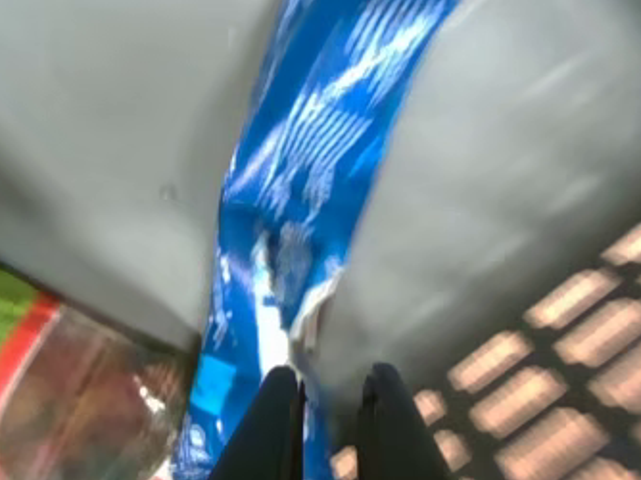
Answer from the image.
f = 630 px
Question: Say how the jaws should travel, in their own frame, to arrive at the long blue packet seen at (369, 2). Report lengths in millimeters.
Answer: Go 15 mm right, 35 mm up and 136 mm forward.

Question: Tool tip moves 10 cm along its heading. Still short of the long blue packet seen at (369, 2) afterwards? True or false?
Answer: True

